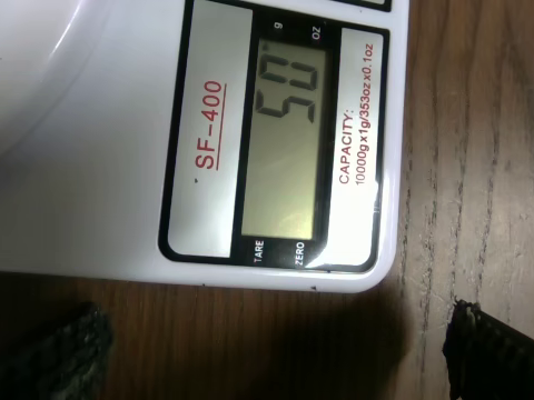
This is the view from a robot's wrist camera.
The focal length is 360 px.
What is the two-direction offset between the gripper axis and the white scale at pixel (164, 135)? No need to be exact. Answer: Left: 28 millimetres, up: 47 millimetres
In the gripper's frame of reference, is the display at pixel (290, 78) up or down from the jaws' axis, and how much? No need to be exact. Answer: Up: 59 millimetres
How much left-right adjustment before the fingers are lined up with the display at pixel (290, 78)? No need to be exact. Answer: Right: 3 millimetres
Is the gripper going to be short of the white scale even after moving 40 millimetres in the direction it points? Return a boolean. Answer: False
what depth is the display at pixel (290, 78) at
No need to be exact. Answer: 97 millimetres
